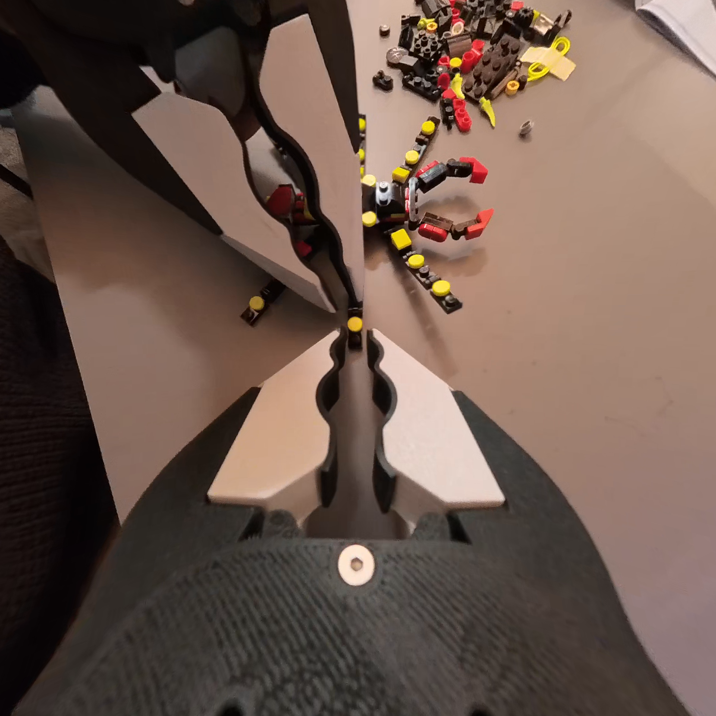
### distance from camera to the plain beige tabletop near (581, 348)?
About 158 mm.

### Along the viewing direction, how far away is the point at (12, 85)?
About 187 mm.

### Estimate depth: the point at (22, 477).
About 141 mm.

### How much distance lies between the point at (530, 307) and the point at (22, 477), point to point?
About 268 mm.

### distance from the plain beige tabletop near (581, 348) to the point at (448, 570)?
About 154 mm.

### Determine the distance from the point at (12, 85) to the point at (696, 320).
About 421 mm.

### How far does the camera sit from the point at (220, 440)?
About 77 mm.

